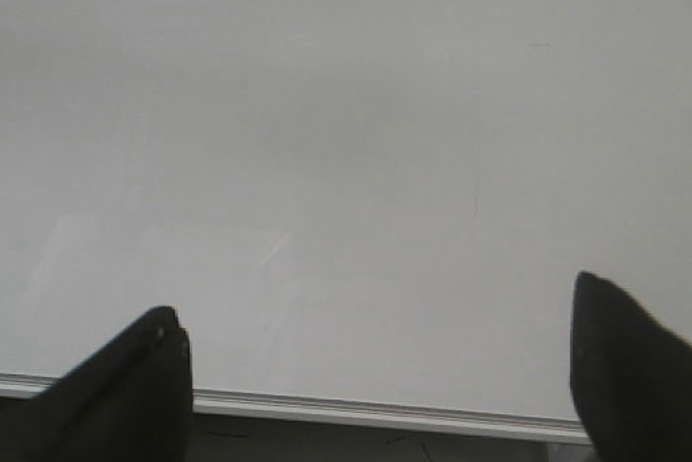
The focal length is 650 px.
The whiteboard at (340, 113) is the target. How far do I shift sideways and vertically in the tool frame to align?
left by 0.023 metres and down by 0.026 metres
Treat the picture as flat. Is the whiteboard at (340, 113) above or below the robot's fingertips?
above
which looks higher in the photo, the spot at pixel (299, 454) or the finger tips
the finger tips
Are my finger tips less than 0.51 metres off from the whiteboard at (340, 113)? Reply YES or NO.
YES
